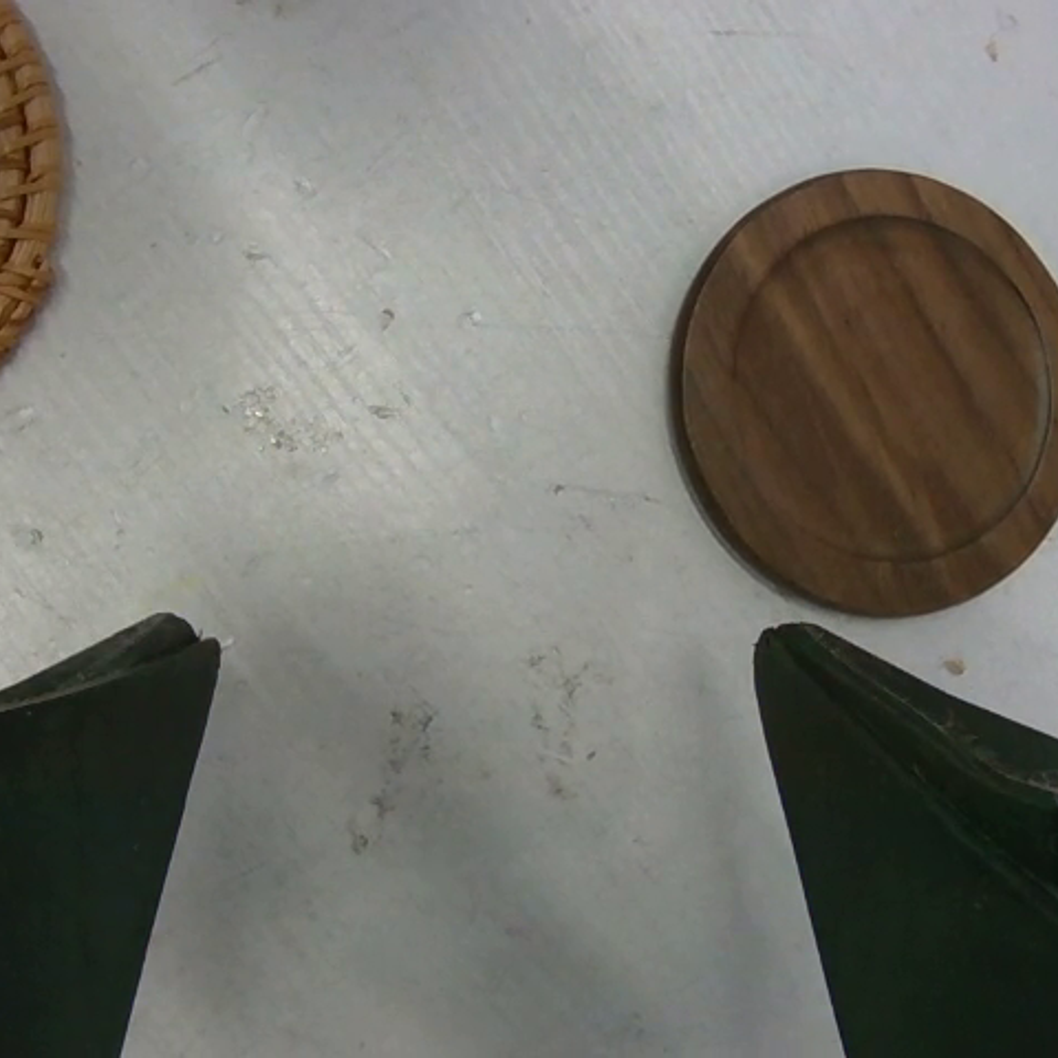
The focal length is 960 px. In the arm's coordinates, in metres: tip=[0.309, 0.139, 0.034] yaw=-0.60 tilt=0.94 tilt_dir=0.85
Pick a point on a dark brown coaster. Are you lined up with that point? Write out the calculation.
Dark brown coaster: pixel (884, 380)
Where the gripper would land if it went straight down: (454, 635)
Error right in the picture ≈ 0.085 m
Error up in the picture ≈ 0.050 m
Picture right, in the arm's axes = (cos(yaw), sin(yaw)) = (cos(-0.60), sin(-0.60)) = (0.825, -0.565)
Picture up, in the arm's axes = (-sin(yaw), cos(yaw)) = (0.565, 0.825)
Move = error right × picture right + error up × picture up = 0.085 × (0.825, -0.565) + 0.050 × (0.565, 0.825) = (0.098, -0.007) m
Target = tip + move = (0.309, 0.139) + (0.098, -0.007) = (0.407, 0.132) m
Length of the move = √(0.098² + (-0.007)²) = 0.098 m
Lined up (within 0.02 m)? 0.098 ≥ 0.02, so no
